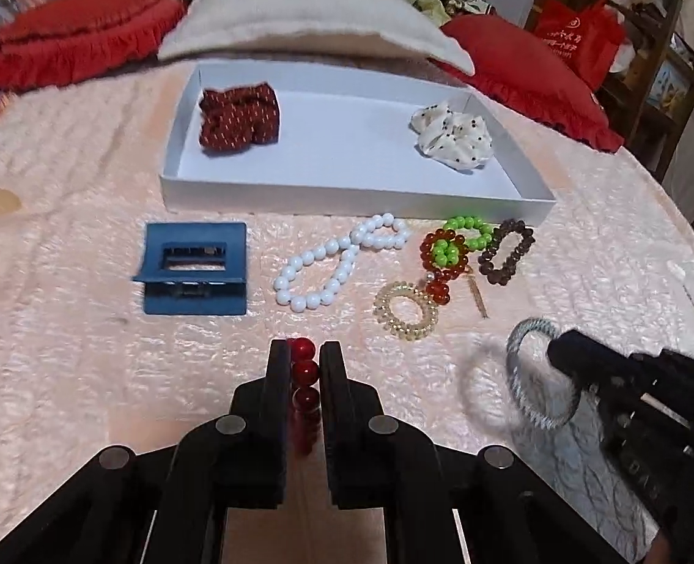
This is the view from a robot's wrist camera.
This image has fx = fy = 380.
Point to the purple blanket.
purple blanket not found
For this image, is the camera closer to point (161,298) or not, when compared with the cream scrunchie?
yep
Locate the red scrunchie with one point.
(240,117)
Locate a white tray with one point.
(350,194)
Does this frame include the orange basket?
nope
How far is point (200,192) away from point (157,315) (cm)? A rough figure will do. Write numbers in words.
nine centimetres
Find the distance between the cream pillow @ (307,17) and the camera. [cm] A rough figure will do. Write numbers in words.
thirty-nine centimetres
